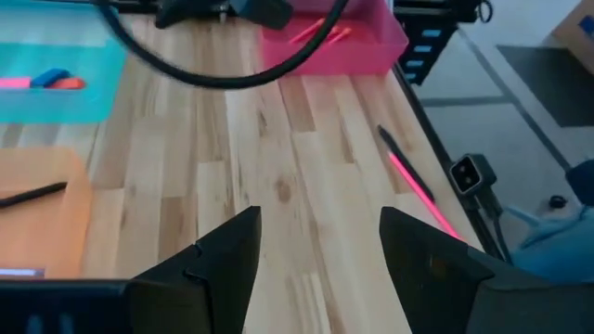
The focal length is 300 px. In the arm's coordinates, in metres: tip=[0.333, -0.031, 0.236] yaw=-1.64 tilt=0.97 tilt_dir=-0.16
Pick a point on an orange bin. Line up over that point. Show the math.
Orange bin: at (44, 223)
Spot straight below the gripper: (278, 325)
Error right in the picture ≈ -0.268 m
Error up in the picture ≈ 0.096 m
Picture right, in the arm's axes = (cos(yaw), sin(yaw)) = (cos(-1.64), sin(-1.64)) = (-0.069, -0.998)
Picture up, in the arm's axes = (-sin(yaw), cos(yaw)) = (0.998, -0.069)
Move = error right × picture right + error up × picture up = -0.268 × (-0.069, -0.998) + 0.096 × (0.998, -0.069) = (0.114, 0.261) m
Goal = tip + move = (0.333, -0.031) + (0.114, 0.261) = (0.447, 0.230) m
Length of the move = √(0.114² + 0.261²) = 0.285 m
Lined up already (within 0.02 m)? 0.285 ≥ 0.02, so no
